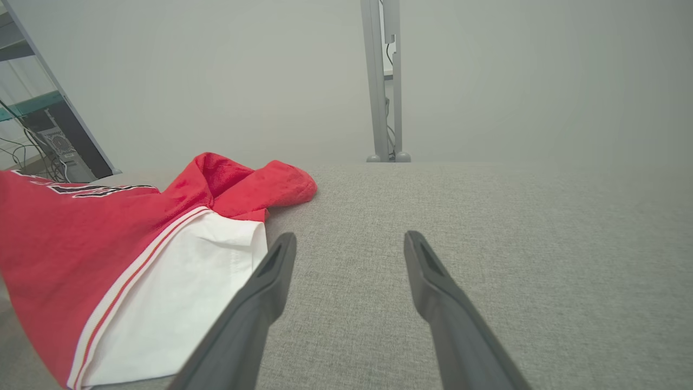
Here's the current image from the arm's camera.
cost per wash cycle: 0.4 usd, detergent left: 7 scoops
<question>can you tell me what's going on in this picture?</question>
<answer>two dark gripper fingers reach over a grey fabric-like surface with a crumpled red and white garment on the left, and pale panels and some cables behind.</answer>
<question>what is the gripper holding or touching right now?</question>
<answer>it isn't holding anything, the space between its fingers is empty.</answer>
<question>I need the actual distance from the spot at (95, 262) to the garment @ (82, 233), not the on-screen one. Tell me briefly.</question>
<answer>The distance is about 2.7 centimeters.</answer>
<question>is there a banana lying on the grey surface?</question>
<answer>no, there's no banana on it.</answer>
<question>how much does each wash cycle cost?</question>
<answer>0.4 usd</answer>
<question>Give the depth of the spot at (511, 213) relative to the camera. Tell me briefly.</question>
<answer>Maybe 25.1 centimeters.</answer>
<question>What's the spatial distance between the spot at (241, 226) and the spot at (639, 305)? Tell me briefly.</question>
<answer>Straight line: 29.2 centimeters.</answer>
